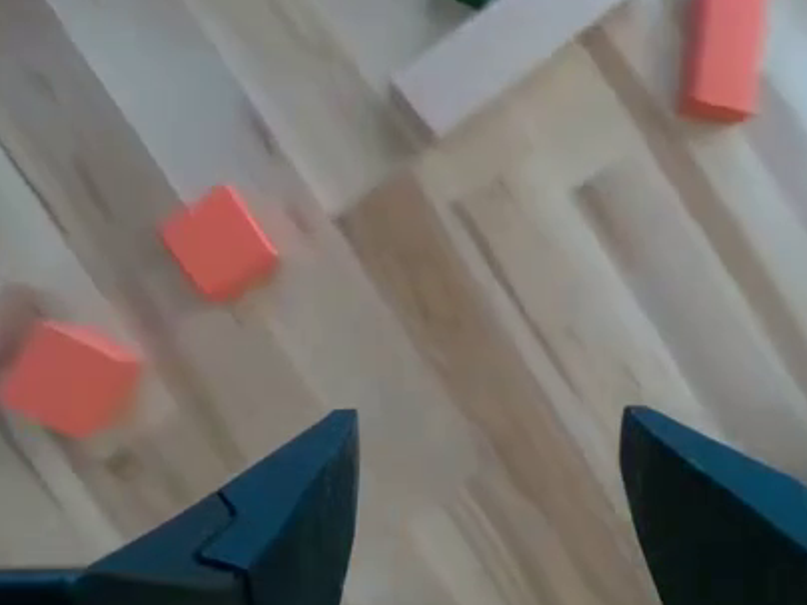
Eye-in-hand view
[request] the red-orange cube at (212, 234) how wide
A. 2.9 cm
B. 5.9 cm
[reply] A. 2.9 cm
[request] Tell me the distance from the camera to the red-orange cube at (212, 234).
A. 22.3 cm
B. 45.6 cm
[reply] A. 22.3 cm
